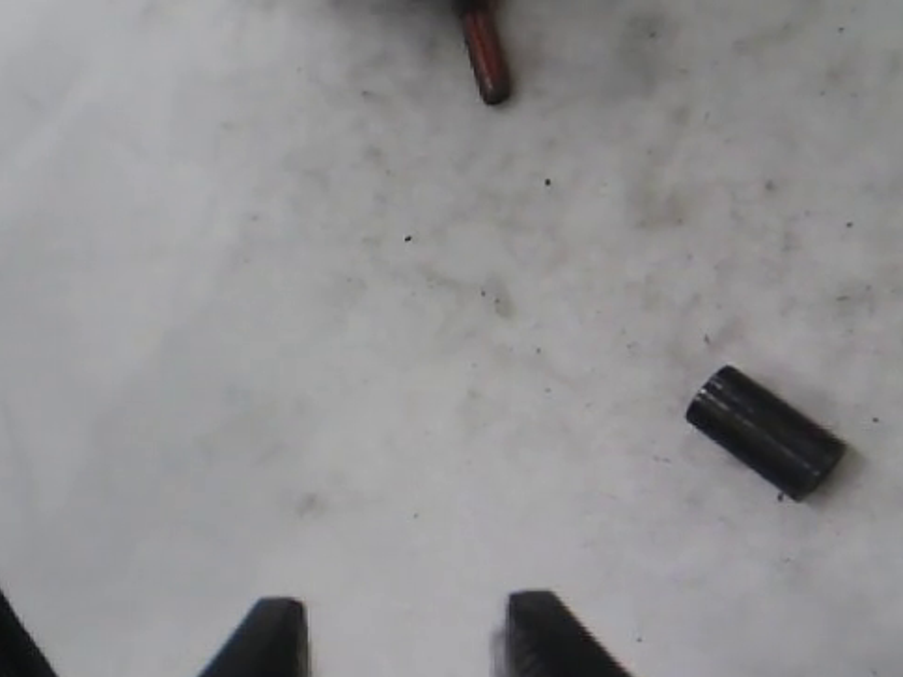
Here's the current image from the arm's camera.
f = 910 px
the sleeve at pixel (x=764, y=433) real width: 1.7 centimeters
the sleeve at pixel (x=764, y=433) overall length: 3.6 centimeters
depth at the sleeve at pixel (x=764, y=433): 22.2 centimeters
